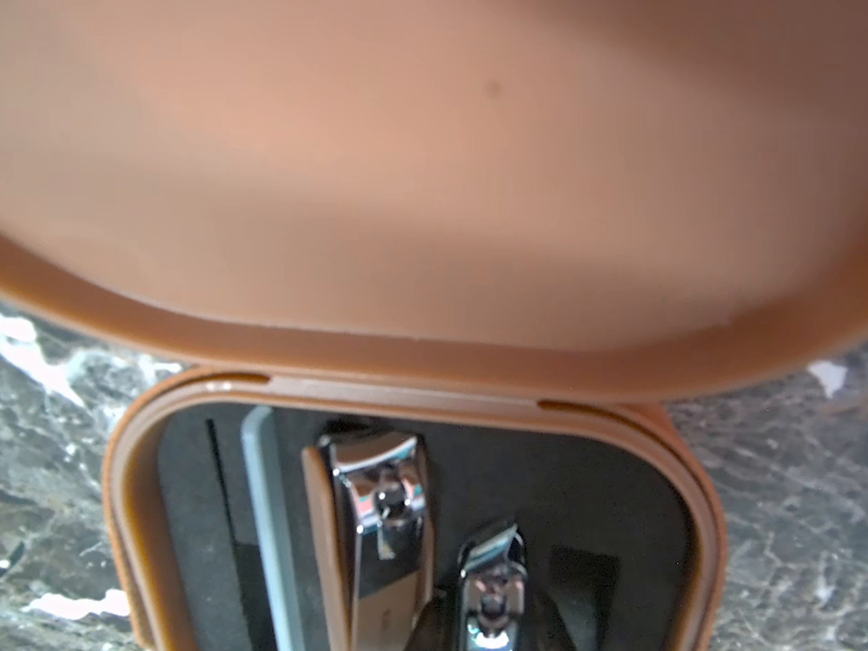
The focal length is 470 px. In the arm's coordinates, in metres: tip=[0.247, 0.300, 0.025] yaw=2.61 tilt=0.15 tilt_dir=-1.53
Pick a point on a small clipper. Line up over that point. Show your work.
Small clipper: at (488, 640)
Where the gripper would land: (488, 622)
Offset right in the image ≈ 0.001 m
Offset up in the image ≈ 0.004 m
Image right, in the arm's axes = (cos(yaw), sin(yaw)) = (cos(2.61), sin(2.61)) = (-0.862, 0.507)
Image up, in the arm's axes = (-sin(yaw), cos(yaw)) = (-0.507, -0.862)
Move = offset right * image right + offset up * image up = 0.001 * (-0.862, 0.507) + 0.004 * (-0.507, -0.862) = (-0.003, -0.003) m
Goal = tip + move = (0.247, 0.300) + (-0.003, -0.003) = (0.244, 0.297) m
Distance to move = sqrt((-0.003)^2 + (-0.003)^2) = 0.004 m
Lined up already (within 0.02 m)? 0.004 < 0.02, so yes
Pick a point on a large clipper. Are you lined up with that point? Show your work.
Large clipper: at (380, 550)
Where the gripper would land: (488, 622)
Offset right in the image ≈ -0.018 m
Offset up in the image ≈ 0.022 m
Image right, in the arm's axes = (cos(yaw), sin(yaw)) = (cos(2.61), sin(2.61)) = (-0.862, 0.507)
Image up, in the arm's axes = (-sin(yaw), cos(yaw)) = (-0.507, -0.862)
Move = offset right * image right + offset up * image up = -0.018 * (-0.862, 0.507) + 0.022 * (-0.507, -0.862) = (0.004, -0.028) m
Goal = tip + move = (0.247, 0.300) + (0.004, -0.028) = (0.251, 0.272) m
Distance to move = sqrt(0.004^2 + (-0.028)^2) = 0.028 m
Lined up (within 0.02 m)? 0.028 >= 0.02, so no
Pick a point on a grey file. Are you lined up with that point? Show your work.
Grey file: at (273, 540)
Where the gripper would land: (488, 622)
Offset right in the image ≈ -0.039 m
Offset up in the image ≈ 0.020 m
Image right, in the arm's axes = (cos(yaw), sin(yaw)) = (cos(2.61), sin(2.61)) = (-0.862, 0.507)
Image up, in the arm's axes = (-sin(yaw), cos(yaw)) = (-0.507, -0.862)
Move = offset right * image right + offset up * image up = -0.039 * (-0.862, 0.507) + 0.020 * (-0.507, -0.862) = (0.023, -0.037) m
Goal = tip + move = (0.247, 0.300) + (0.023, -0.037) = (0.270, 0.263) m
Distance to move = sqrt(0.023^2 + (-0.037)^2) = 0.044 m
Lined up (within 0.02 m)? 0.044 >= 0.02, so no
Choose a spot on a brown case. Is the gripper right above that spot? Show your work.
Brown case: at (707, 540)
Where the gripper would land: (488, 622)
Offset right in the image ≈ 0.038 m
Offset up in the image ≈ 0.027 m
Image right, in the arm's axes = (cos(yaw), sin(yaw)) = (cos(2.61), sin(2.61)) = (-0.862, 0.507)
Image up, in the arm's axes = (-sin(yaw), cos(yaw)) = (-0.507, -0.862)
Move = offset right * image right + offset up * image up = 0.038 * (-0.862, 0.507) + 0.027 * (-0.507, -0.862) = (-0.046, -0.004) m
Goal = tip + move = (0.247, 0.300) + (-0.046, -0.004) = (0.201, 0.296) m
Distance to move = sqrt((-0.046)^2 + (-0.004)^2) = 0.046 m
Lined up (within 0.02 m)? 0.046 >= 0.02, so no
